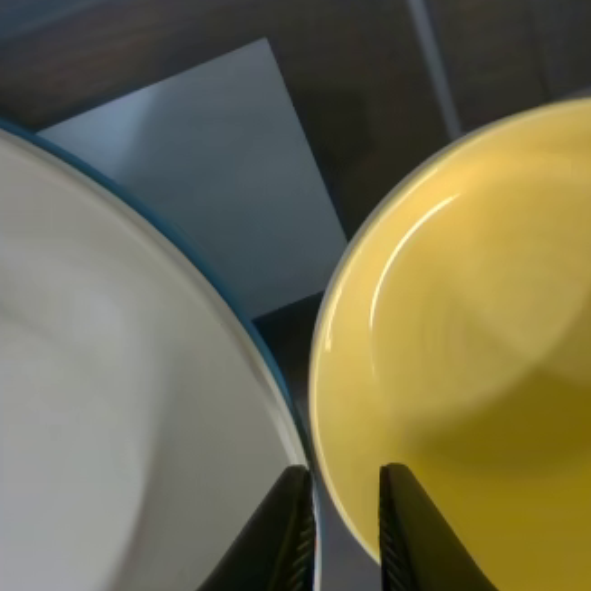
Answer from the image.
(1) Give the straight-line distance between the yellow bowl at <590, 335> and the tool tip.
[A] 211 millimeters
[B] 101 millimeters
[C] 444 millimeters
Solution: [B] 101 millimeters
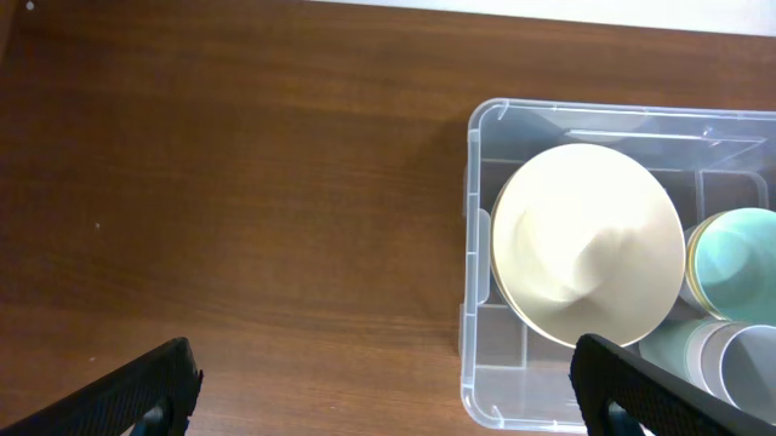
(2) Give the straight-line distance between the white bowl at <588, 240> and the tool tip.
[A] 241 millimeters
[B] 408 millimeters
[C] 142 millimeters
Solution: [B] 408 millimeters
